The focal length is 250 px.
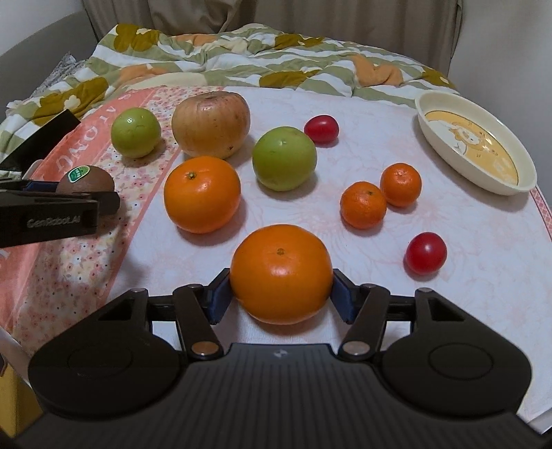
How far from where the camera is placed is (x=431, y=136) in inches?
9.36

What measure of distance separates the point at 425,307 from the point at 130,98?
42.7 centimetres

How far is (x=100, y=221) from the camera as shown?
19.5 cm

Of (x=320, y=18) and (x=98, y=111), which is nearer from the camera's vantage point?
(x=98, y=111)

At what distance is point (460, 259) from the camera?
178 millimetres

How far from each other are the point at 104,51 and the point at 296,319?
125.1 cm

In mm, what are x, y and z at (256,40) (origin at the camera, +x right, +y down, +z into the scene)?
(-99, -739, 930)

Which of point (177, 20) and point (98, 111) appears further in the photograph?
point (177, 20)

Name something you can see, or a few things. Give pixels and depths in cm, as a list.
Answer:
- table [465, 241]: 18.8 cm

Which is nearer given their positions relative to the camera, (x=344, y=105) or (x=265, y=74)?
(x=344, y=105)

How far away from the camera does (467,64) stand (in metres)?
0.832

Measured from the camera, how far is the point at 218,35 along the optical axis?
39.44 inches

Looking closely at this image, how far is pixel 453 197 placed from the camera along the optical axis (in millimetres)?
220

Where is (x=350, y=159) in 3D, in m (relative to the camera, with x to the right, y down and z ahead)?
(0.071, -0.053, 0.245)

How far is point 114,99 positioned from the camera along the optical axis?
0.319 meters

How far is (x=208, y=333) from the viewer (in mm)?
65

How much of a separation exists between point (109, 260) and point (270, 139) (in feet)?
0.534

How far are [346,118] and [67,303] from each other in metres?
0.344
